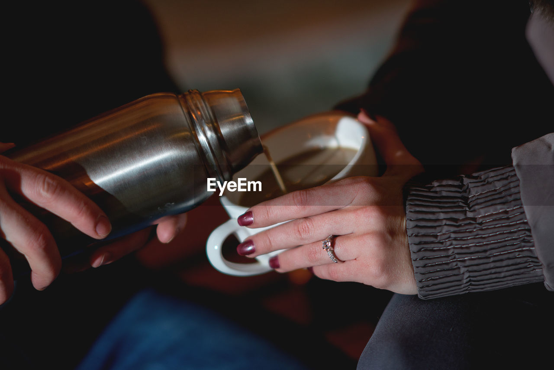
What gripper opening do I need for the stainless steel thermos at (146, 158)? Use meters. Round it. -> 0.07 m
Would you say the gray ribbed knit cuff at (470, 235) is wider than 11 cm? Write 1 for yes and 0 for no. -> 0
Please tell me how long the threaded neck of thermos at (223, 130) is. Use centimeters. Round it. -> 5 cm
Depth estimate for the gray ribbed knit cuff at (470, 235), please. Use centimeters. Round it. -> 27 cm
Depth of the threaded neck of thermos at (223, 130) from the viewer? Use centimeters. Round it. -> 27 cm
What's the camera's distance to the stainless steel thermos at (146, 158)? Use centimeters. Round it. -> 26 cm
